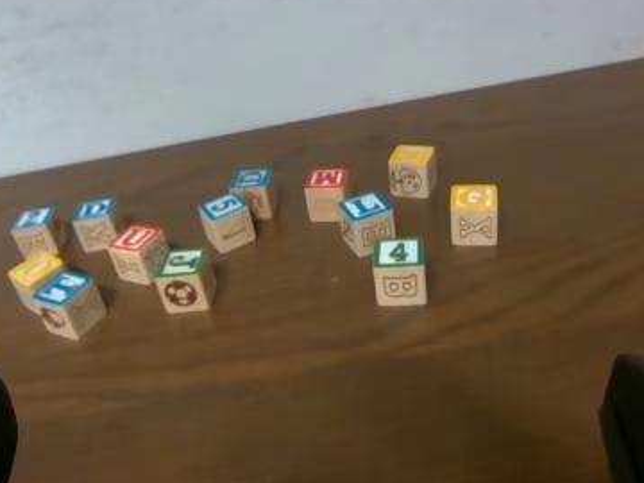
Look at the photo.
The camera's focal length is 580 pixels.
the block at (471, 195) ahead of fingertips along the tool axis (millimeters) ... 284
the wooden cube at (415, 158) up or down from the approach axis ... down
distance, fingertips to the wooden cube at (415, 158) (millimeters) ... 370
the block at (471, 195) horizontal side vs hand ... right
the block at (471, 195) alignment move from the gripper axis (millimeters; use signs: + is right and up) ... 114, -82
